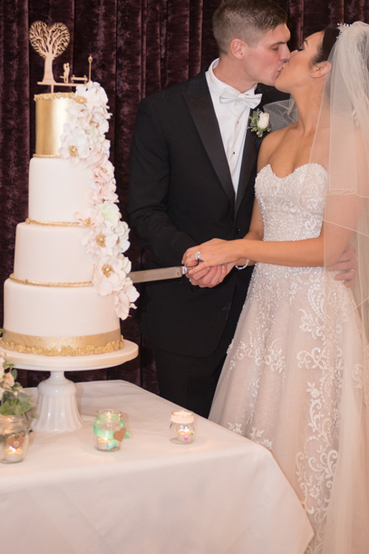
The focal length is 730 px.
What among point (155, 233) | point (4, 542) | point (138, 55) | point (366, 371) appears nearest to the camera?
point (4, 542)

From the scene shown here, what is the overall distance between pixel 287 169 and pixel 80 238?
92 centimetres

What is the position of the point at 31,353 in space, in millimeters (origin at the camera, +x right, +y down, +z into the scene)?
(-390, 194, 1857)

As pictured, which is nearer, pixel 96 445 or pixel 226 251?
pixel 96 445

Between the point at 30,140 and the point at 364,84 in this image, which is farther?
the point at 30,140

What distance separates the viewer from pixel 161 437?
6.29 feet

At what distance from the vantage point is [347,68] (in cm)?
232

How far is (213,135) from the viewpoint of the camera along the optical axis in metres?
2.73

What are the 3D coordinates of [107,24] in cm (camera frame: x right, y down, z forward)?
(-34, -111, 316)

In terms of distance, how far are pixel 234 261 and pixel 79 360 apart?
81 centimetres

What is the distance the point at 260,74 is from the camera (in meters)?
2.79

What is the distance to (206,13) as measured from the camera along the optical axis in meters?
3.39

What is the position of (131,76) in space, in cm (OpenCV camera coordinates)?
(-24, -90, 324)

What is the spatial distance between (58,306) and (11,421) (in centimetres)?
32

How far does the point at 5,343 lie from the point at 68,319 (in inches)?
7.8

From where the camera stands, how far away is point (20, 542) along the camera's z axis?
1.59 metres

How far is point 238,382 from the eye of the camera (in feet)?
8.06

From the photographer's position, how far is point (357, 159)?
228 cm

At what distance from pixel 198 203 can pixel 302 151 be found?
0.47 m

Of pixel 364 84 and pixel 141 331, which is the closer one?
pixel 364 84

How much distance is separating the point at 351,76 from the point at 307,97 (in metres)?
0.22

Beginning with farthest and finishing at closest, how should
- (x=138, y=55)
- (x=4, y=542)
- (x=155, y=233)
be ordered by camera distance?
(x=138, y=55), (x=155, y=233), (x=4, y=542)

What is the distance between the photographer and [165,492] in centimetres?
175
